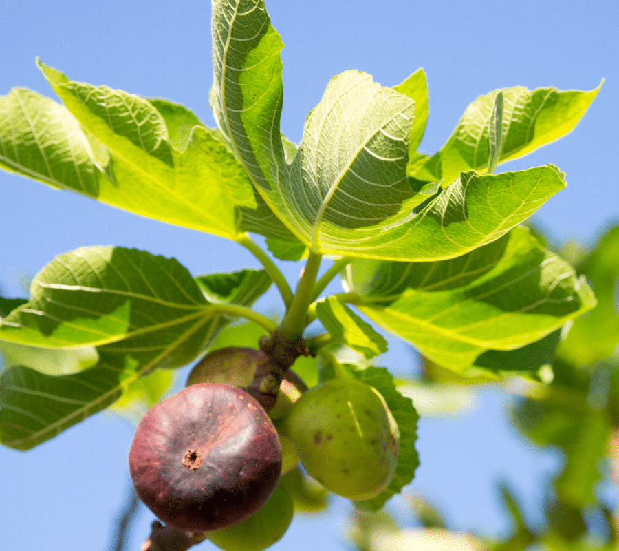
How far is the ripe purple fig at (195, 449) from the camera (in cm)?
80.1
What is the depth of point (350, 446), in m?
0.835
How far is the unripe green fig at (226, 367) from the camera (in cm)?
86.3
